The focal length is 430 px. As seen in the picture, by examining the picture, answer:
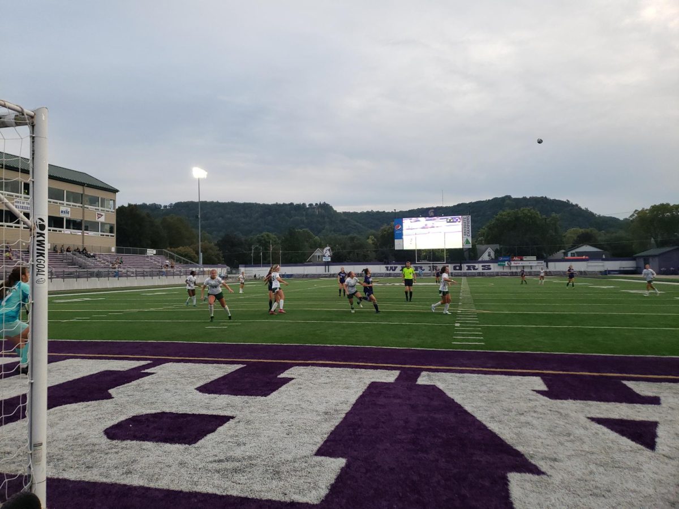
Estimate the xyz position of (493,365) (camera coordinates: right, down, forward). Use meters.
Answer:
(2.88, 2.08, 8.06)

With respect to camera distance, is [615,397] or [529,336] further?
[529,336]

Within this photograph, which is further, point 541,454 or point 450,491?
point 541,454

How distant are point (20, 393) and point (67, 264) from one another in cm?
3793

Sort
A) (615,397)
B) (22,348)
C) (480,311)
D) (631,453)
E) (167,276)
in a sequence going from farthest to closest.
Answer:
(167,276) > (480,311) > (22,348) > (615,397) > (631,453)

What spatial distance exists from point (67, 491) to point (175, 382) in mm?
3440

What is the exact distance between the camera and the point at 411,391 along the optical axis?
253 inches

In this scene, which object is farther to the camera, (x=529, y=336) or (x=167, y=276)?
(x=167, y=276)

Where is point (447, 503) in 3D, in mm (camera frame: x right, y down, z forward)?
(856, 1970, 3414)

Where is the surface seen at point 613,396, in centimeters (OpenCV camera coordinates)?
(386, 201, 609)

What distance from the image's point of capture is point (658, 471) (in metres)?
3.87

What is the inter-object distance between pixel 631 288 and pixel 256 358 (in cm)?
3060

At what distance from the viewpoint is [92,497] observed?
3.52m

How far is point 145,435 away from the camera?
4.79 metres

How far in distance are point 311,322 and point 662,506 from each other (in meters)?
11.8

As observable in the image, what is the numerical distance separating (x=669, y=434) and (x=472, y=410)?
207cm

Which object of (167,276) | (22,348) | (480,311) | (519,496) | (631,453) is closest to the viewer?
(519,496)

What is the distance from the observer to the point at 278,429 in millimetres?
4938

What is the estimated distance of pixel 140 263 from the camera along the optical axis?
5069 centimetres

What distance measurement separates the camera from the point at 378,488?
3650 mm

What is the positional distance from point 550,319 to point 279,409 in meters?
12.0

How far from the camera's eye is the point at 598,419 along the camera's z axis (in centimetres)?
517

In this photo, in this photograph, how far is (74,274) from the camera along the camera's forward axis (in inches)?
1457
